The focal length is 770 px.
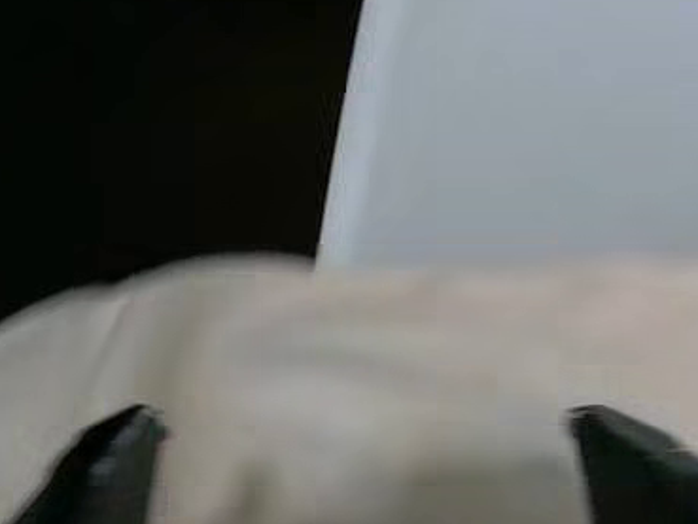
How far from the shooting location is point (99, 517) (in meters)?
0.082

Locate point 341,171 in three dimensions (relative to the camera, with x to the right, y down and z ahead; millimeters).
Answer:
(-4, -39, 341)

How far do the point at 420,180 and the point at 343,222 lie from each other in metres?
0.038

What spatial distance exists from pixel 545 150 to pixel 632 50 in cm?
5.2

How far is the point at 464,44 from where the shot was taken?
0.329 m

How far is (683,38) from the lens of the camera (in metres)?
0.328

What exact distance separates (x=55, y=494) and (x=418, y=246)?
10.68 inches

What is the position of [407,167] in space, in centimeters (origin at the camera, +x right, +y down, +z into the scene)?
(2.5, -4.0, 34.0)

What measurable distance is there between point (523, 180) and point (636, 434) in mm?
253

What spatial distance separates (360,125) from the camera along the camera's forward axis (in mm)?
336

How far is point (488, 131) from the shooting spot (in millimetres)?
337

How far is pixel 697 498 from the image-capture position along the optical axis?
3.31 inches

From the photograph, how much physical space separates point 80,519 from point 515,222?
0.939ft

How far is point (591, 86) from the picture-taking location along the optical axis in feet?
1.093

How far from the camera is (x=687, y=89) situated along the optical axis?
332 millimetres

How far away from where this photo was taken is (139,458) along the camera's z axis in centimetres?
9.9

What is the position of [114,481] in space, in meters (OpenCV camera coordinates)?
(-0.028, 0.026, 0.089)
